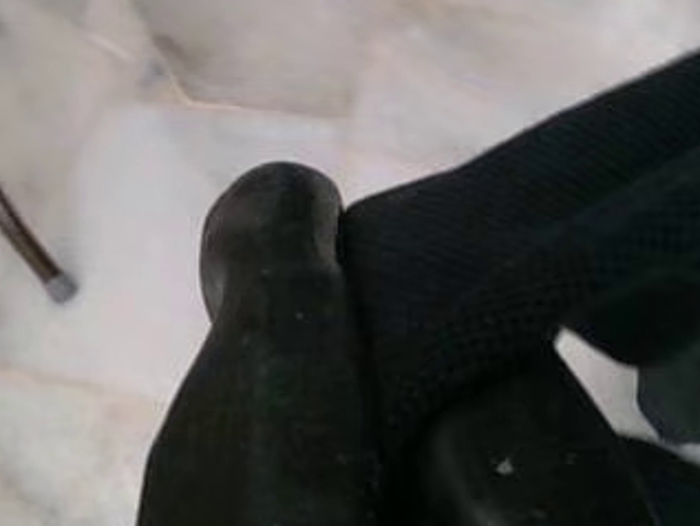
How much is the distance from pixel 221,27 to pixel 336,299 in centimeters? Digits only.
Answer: 82.5
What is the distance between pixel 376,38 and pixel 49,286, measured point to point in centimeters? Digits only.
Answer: 37.8
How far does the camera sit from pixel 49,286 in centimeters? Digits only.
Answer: 81.8
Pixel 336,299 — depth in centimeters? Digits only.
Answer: 7.0
